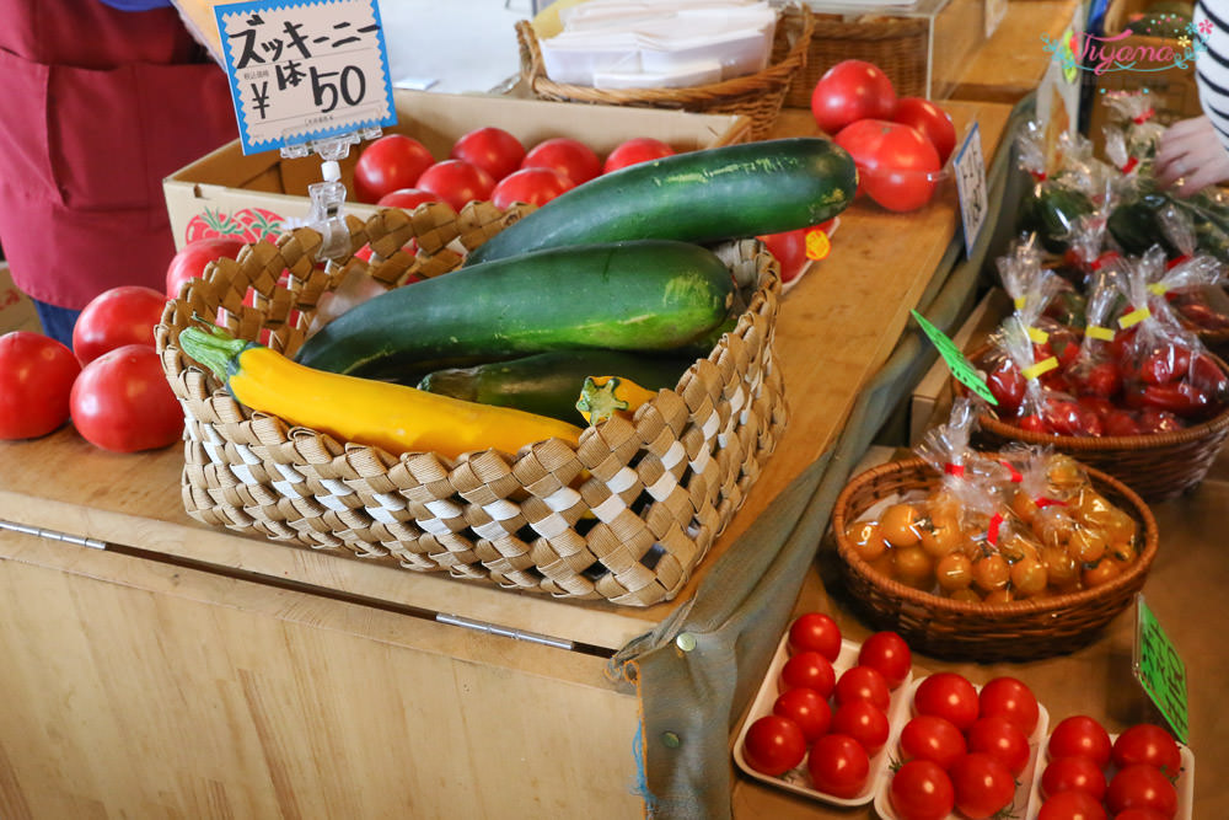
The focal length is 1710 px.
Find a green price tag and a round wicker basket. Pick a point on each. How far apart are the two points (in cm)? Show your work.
Green price tag: pixel (1160, 669), depth ~ 112.1 cm
Round wicker basket: pixel (982, 618), depth ~ 112.9 cm
Offset in the image plane ~ 12.0 cm
Depth offset = 112.9 - 112.1 = 0.8 cm
Straight-line distance = sqrt(offset in the image plane**2 + depth offset**2) = sqrt(12.0**2 + 0.8**2) = 12.0 cm
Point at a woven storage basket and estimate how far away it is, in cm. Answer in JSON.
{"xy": [476, 498], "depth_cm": 88.7}
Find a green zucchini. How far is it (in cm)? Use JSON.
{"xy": [531, 310], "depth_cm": 101.5}
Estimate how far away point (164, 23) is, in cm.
163.8
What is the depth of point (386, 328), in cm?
103.7
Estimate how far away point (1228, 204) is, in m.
1.65
